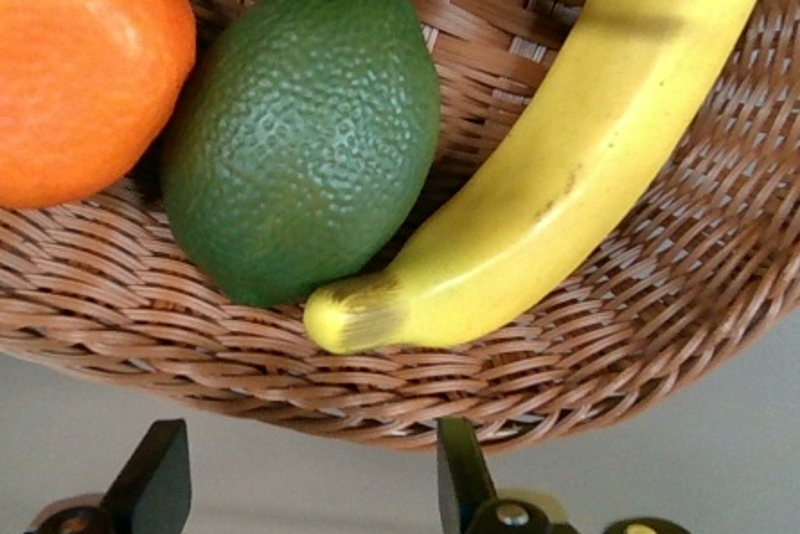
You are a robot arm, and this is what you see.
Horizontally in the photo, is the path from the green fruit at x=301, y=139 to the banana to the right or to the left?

right

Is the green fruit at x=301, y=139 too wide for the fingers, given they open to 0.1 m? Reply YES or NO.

NO.

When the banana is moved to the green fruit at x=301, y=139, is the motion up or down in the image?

down

